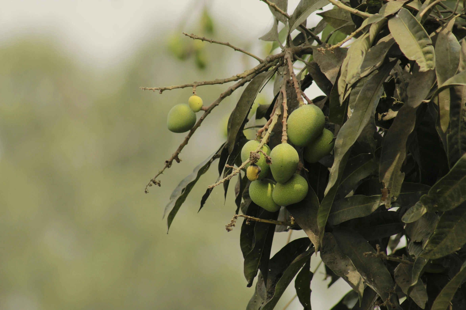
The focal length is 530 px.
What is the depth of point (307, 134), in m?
0.70
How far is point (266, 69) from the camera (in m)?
0.86
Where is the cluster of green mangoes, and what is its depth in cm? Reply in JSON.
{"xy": [287, 160], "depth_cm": 67.7}
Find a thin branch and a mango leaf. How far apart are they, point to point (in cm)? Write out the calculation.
Thin branch: at (194, 128), depth ≈ 88.1 cm
Mango leaf: at (351, 137), depth ≈ 62.9 cm
Difference across the image ≈ 20.7 cm
Depth difference = 88.1 - 62.9 = 25.2 cm
Distance = √(difference across the image² + depth difference²) = √(20.7² + 25.2²) = 32.6 cm
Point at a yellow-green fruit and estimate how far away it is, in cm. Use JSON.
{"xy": [305, 125], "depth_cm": 69.8}
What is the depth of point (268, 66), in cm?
85.2
